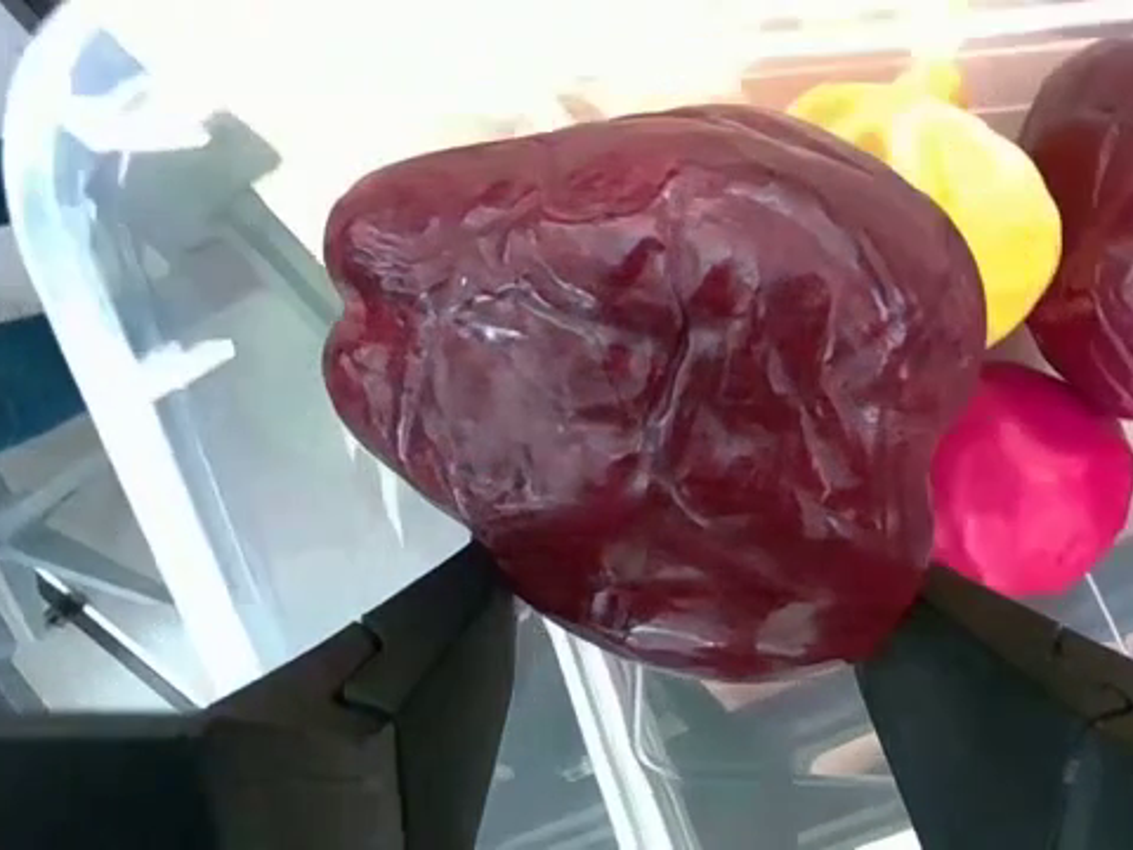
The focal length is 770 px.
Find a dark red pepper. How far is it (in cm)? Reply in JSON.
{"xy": [657, 376], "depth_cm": 8.0}
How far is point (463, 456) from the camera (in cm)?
8.7
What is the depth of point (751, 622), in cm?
8.6
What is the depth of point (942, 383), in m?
0.083
